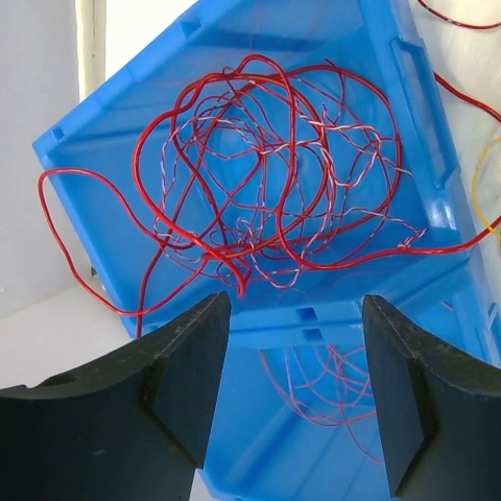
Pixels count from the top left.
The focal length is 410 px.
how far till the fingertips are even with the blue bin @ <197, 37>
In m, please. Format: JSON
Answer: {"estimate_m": 0.105}
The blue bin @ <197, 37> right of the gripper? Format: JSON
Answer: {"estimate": false}
